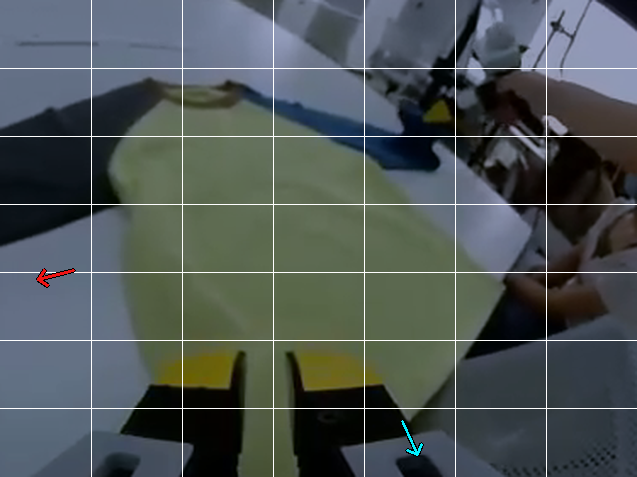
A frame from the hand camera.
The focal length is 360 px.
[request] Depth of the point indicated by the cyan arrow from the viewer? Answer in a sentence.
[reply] The point indicated by the cyan arrow sits about 64 mm away.
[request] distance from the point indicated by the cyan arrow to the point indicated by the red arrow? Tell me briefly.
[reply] Roughly 210 mm in a straight line.
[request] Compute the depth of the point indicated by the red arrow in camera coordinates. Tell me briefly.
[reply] Close to 164 mm.
